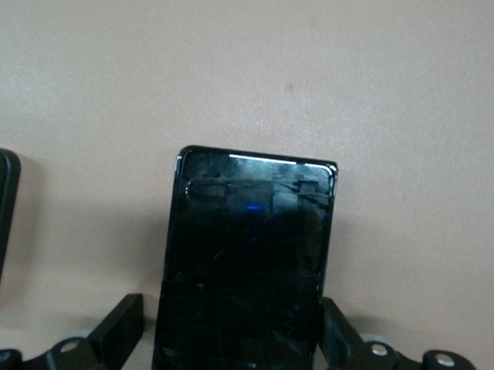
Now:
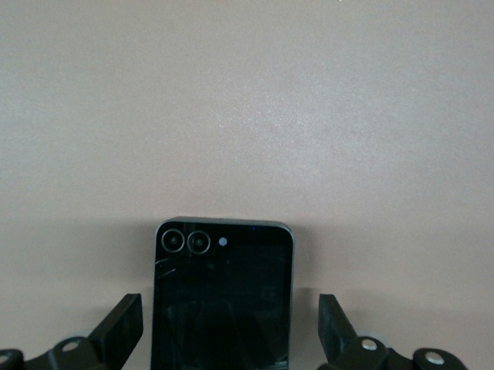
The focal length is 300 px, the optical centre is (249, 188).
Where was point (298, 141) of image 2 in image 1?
[40, 61]
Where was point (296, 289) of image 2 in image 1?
[16, 227]
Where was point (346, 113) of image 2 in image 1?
[97, 38]
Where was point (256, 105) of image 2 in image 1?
out of view
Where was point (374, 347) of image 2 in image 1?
on the gripper
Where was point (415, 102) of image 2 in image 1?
[176, 36]
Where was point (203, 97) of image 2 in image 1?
out of view
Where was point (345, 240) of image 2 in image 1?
[76, 181]
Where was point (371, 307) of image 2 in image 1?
[95, 261]
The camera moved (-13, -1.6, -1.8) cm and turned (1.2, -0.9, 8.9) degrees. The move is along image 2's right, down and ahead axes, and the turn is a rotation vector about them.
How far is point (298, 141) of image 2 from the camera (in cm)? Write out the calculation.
In image 1: (40, 61)
Lens distortion: small
Without the rotation = (40, 61) rotated by (-1.2, 0.9, -8.9) degrees = (32, 102)
Parallax in x = 32 - 298 = -266 px
Pixels from centre = 32 - 249 = -217 px
Depth = (focal length * move right - pixels from centre * move ahead) / parallax = (300 * (-13) - (-217) * (-1.8)) / (-266) = (-3900 - 390.6) / (-266) = -4290.6 / (-266) = 16.1 cm
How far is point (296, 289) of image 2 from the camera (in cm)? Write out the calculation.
In image 1: (16, 227)
Lens distortion: small
Without the rotation = (16, 227) rotated by (-1.2, 0.9, -8.9) degrees = (32, 268)
Parallax in x = 32 - 296 = -264 px
Pixels from centre = 32 - 249 = -217 px
Depth = (focal length * move right - pixels from centre * move ahead) / parallax = (300 * (-13) - (-217) * (-1.8)) / (-264) = (-3900 - 390.6) / (-264) = -4290.6 / (-264) = 16.3 cm
